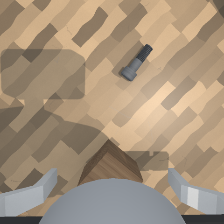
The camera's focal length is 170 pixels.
closer to camera (the block at 111,166 vs pixel 110,54):
The block at 111,166.
real distance the bolt at 136,63 to the block at 111,166:
85 millimetres.
Distance (pixel 63,152, pixel 43,62):
84 millimetres.
depth at the bolt at 136,63:
140 millimetres.
distance camera to pixel 43,62:
150 millimetres.
depth to pixel 63,152:
159 millimetres.
pixel 112,103 distance from pixel 110,54:
44 millimetres.
